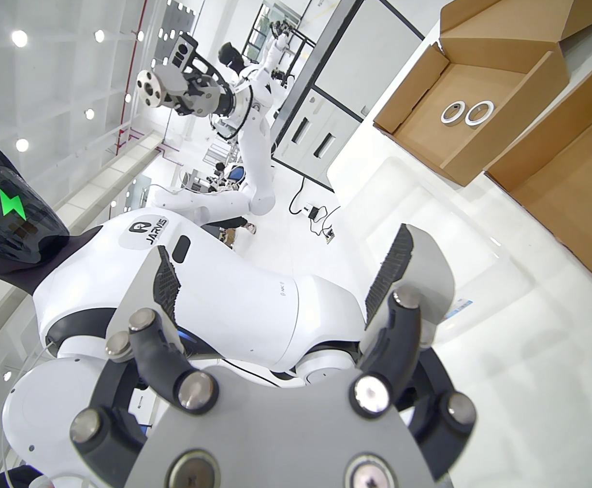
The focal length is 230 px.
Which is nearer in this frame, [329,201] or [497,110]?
[497,110]

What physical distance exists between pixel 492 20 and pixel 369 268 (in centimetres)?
55.7

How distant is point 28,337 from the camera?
310.7 centimetres

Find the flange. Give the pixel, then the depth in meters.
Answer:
[148, 86], 0.336 meters

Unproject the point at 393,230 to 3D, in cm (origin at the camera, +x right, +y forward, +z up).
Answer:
(20.4, 50.2, 2.7)

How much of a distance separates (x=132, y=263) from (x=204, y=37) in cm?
708.6

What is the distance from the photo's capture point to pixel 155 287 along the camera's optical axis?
9.2 cm

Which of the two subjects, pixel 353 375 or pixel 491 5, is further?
pixel 491 5

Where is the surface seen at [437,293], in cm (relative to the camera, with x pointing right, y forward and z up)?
(4.5, 7.6, -1.6)

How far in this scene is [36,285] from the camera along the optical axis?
354 millimetres

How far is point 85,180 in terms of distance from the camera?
4.925 meters

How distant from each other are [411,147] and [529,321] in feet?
1.360

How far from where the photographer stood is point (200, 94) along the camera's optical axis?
1.304 ft

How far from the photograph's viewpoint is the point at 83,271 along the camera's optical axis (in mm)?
334

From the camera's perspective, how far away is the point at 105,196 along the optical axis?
4.700m

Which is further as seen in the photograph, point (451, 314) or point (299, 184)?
point (299, 184)

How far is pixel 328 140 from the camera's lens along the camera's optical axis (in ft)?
3.417

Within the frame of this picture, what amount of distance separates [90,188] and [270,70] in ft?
16.955
